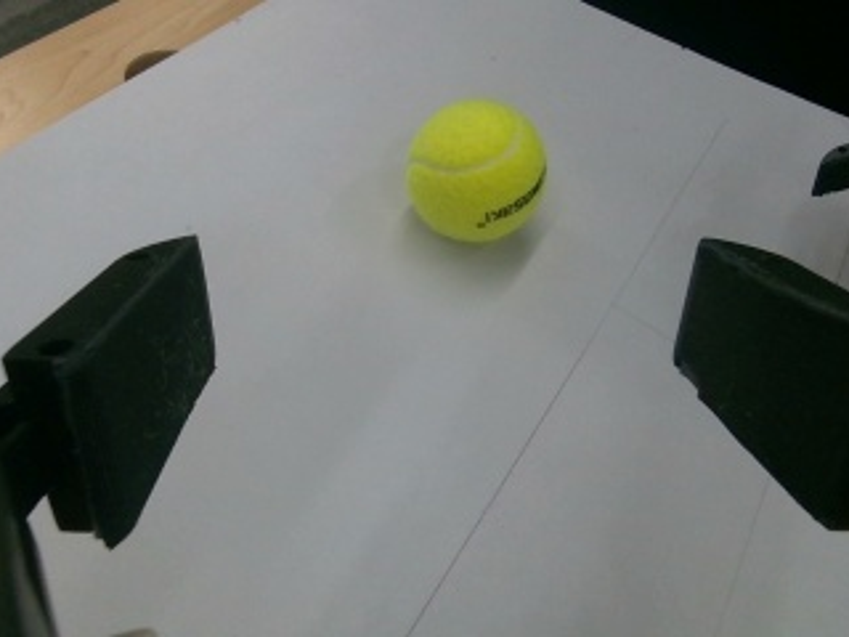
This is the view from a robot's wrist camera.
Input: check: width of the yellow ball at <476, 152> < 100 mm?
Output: Yes.
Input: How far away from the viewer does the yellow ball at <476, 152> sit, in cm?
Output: 24.7 cm.
